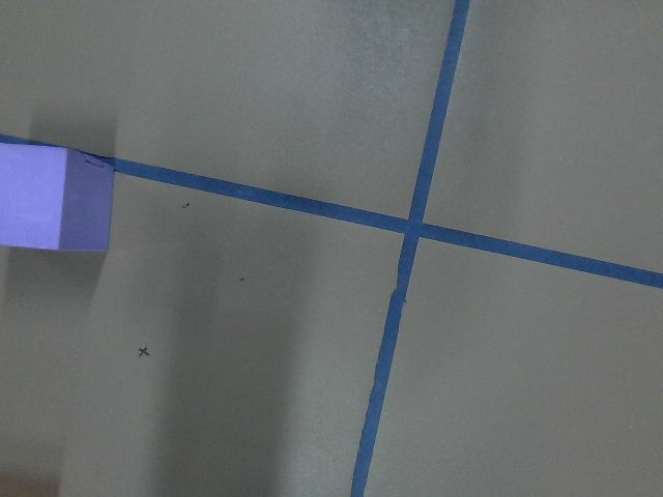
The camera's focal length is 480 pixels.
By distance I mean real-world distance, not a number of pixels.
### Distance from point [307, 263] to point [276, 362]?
7.3 centimeters

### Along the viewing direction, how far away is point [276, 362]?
33.4 centimeters

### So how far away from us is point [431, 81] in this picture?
33.5 centimeters

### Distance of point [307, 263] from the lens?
33.5 centimeters

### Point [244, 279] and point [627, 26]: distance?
32.2 centimeters

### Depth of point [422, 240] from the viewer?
33.4 centimeters

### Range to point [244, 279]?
33.5 centimeters

